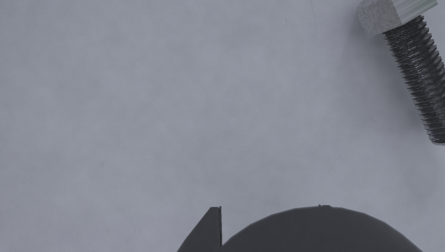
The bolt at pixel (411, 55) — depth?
Depth: 157 millimeters.
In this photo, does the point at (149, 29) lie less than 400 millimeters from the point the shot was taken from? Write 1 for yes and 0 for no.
1
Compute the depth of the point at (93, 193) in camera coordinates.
I'd say 183 millimeters.
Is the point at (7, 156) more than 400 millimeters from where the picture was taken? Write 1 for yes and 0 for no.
0
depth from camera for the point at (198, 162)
Roughly 183 millimeters.
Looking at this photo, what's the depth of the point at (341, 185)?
It's about 190 millimeters away.
